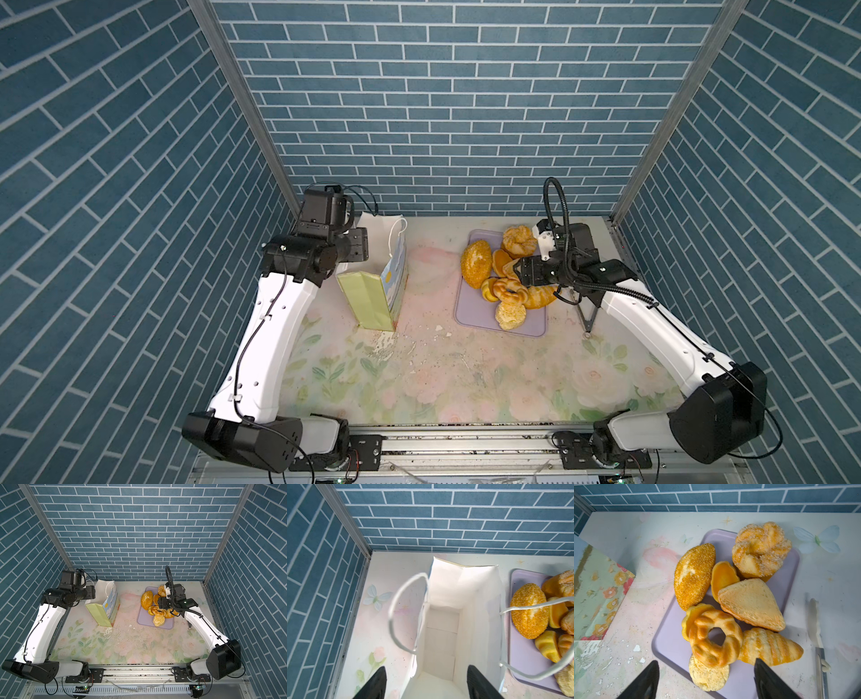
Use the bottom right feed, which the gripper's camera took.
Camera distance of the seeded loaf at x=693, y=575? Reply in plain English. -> Its depth is about 28.2 cm.
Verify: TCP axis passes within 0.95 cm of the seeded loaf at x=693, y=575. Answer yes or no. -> no
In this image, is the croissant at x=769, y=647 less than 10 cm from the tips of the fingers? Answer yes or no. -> no
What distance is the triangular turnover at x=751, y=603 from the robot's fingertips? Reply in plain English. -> Looks like 19.4 cm.
